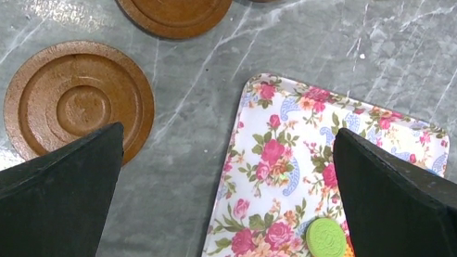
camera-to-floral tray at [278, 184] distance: 36.8 cm
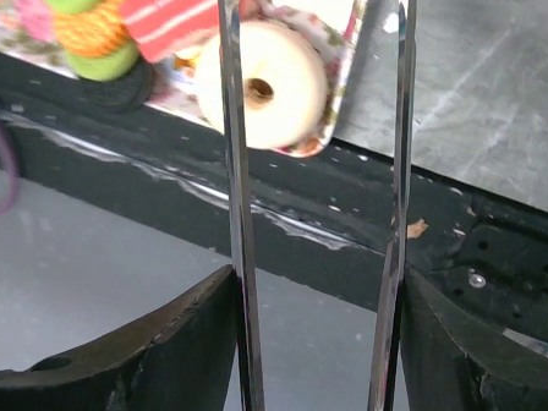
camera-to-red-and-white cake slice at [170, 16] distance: 24.8 cm
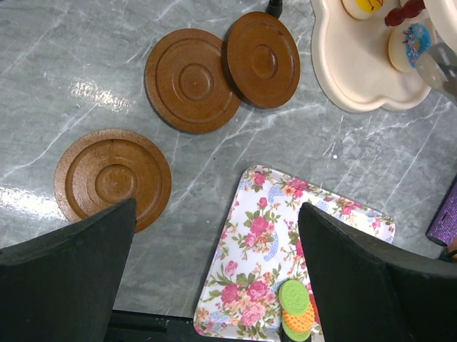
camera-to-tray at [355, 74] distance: 39.7 cm
